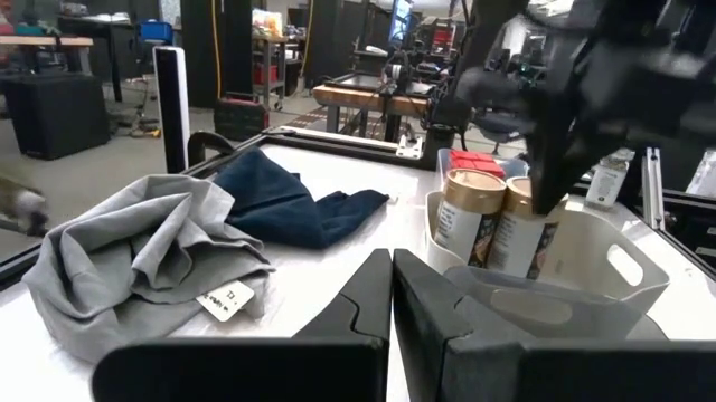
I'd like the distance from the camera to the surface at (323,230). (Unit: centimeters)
42 cm
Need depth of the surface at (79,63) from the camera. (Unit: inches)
132 in
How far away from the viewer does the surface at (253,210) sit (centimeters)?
45 cm
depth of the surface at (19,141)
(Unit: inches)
111 in
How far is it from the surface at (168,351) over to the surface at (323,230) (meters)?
0.39 m
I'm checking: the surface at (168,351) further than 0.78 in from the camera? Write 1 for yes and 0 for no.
1
